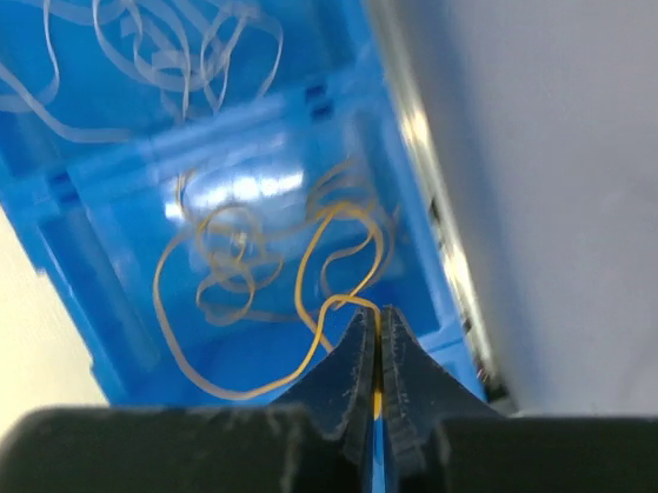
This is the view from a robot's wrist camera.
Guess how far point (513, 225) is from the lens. 264 millimetres
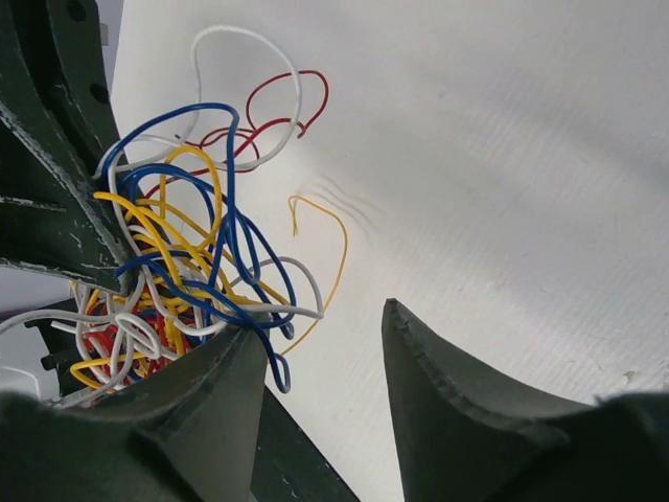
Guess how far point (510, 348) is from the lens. 270 millimetres
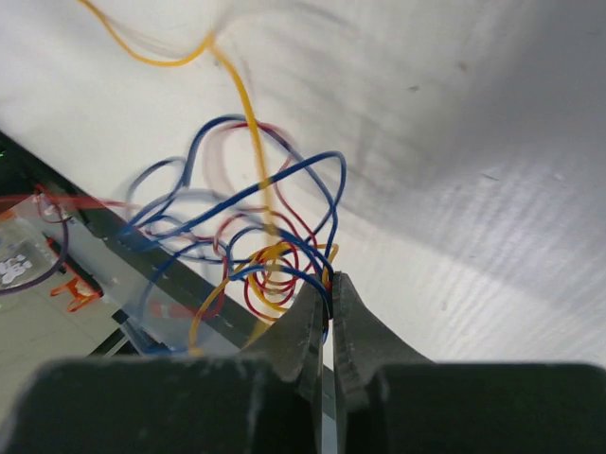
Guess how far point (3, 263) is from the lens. 801 millimetres
